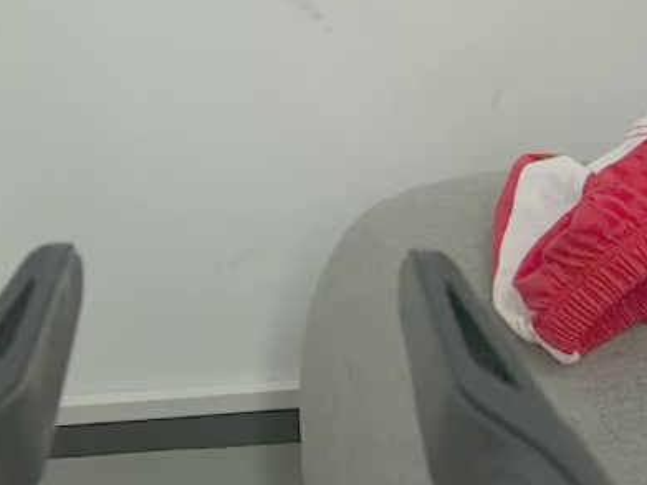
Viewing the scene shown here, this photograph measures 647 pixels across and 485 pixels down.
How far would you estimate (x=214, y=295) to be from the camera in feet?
2.372

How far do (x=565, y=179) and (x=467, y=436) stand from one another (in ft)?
1.114

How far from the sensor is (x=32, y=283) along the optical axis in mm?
95

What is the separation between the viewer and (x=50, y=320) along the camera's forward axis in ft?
0.300

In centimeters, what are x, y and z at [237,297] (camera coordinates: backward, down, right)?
(-72.6, 4.9, -8.0)

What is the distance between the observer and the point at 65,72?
0.610 meters

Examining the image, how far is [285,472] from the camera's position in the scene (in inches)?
30.46

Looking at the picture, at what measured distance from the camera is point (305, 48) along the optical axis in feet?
2.059

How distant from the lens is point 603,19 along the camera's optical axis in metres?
0.649

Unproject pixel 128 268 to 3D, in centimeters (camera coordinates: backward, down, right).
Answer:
(-69.8, 2.3, -17.4)

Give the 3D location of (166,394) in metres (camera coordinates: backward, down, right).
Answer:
(-0.760, 0.145, -0.152)

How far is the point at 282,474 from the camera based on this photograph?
773 millimetres

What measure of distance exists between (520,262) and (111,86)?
1.251 feet

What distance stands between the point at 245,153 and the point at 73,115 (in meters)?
0.143

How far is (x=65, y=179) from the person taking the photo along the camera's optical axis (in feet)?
2.137
